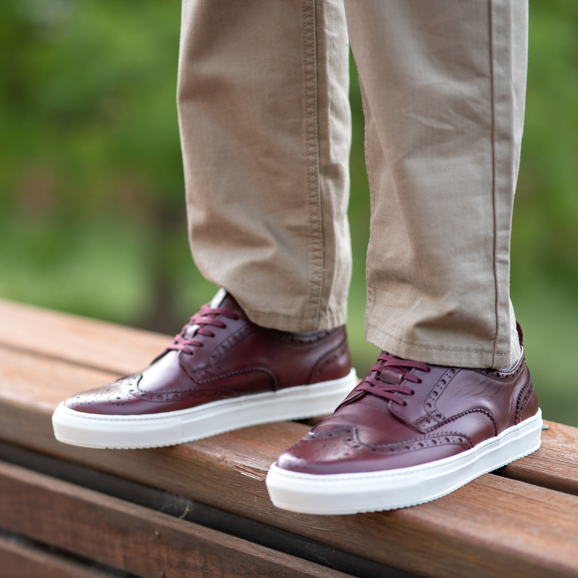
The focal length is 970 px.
how far is it the white rubber sole near (197, 417) to the burgundy leather sneaker near (214, 383) Answer: 3.3 cm
Determine whether the white rubber sole near (197, 417) is positioned farther from the camera than the surface at (333, 486). Answer: yes
Is it more than 40 cm from the camera to the burgundy leather sneaker near (214, 383)? Answer: yes
